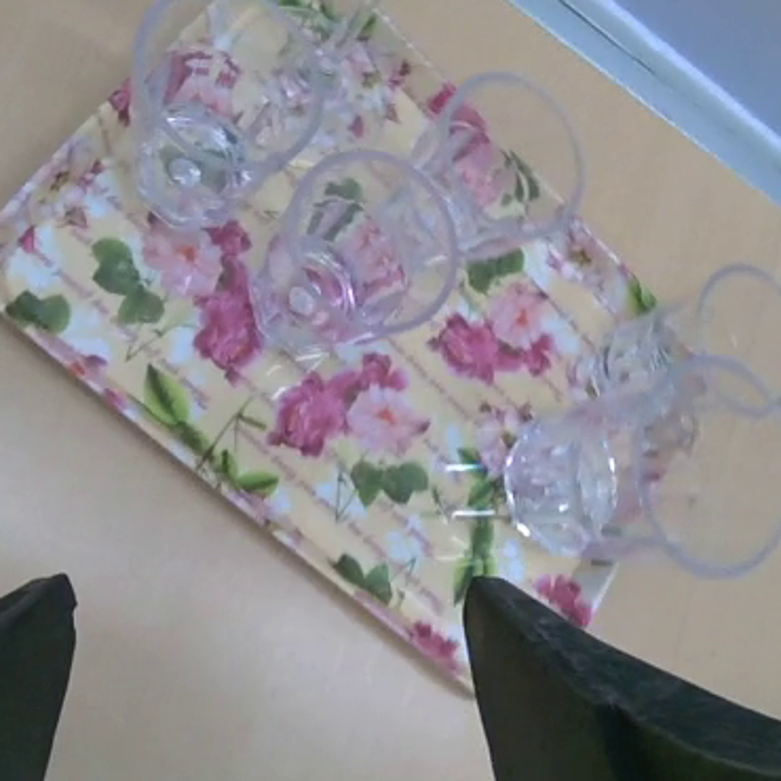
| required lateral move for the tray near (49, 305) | left |
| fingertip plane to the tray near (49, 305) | 17.0 centimeters |
